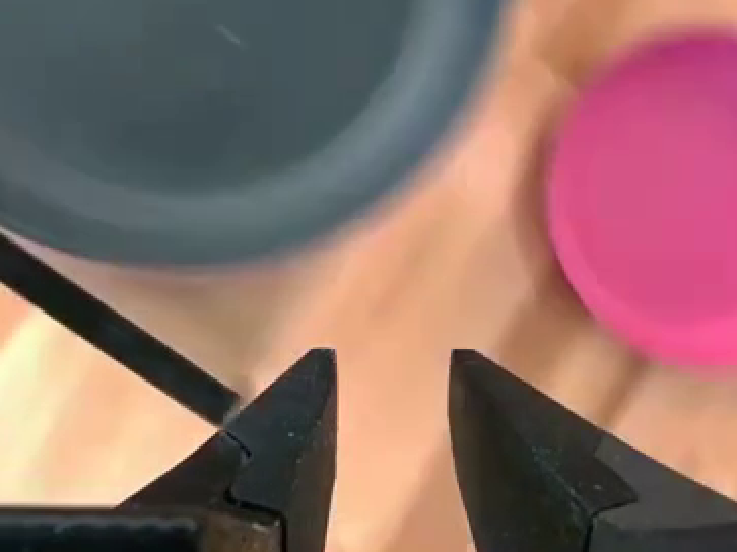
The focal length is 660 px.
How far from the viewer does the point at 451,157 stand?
1.253ft

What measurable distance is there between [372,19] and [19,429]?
281 millimetres

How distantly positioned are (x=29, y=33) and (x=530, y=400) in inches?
8.18

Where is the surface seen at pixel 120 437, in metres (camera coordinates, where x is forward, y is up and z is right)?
(0.353, -0.088, -0.135)

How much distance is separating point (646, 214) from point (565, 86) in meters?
0.090

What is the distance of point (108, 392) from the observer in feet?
1.155

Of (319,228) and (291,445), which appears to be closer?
(291,445)

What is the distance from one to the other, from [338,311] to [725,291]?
9.24 inches

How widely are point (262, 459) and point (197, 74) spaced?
0.600 ft

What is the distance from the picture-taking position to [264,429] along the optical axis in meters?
0.074

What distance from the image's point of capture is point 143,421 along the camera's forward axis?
355 millimetres

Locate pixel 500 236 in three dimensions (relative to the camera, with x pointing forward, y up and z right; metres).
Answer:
(0.387, 0.023, 0.076)

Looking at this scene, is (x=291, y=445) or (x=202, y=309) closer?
(x=291, y=445)

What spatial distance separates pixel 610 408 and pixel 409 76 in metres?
0.257

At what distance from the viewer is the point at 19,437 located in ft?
1.131

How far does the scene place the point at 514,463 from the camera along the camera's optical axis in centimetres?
7.8

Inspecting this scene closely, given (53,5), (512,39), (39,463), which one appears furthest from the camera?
(512,39)

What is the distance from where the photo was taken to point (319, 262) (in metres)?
0.370

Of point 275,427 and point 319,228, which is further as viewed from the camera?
point 319,228

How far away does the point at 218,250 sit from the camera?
221 millimetres

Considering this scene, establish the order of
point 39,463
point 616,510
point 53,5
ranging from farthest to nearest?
1. point 39,463
2. point 53,5
3. point 616,510

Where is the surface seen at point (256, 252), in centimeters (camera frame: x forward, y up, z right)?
(22.2, 0.8, -3.8)

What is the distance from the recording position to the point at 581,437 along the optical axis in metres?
0.075
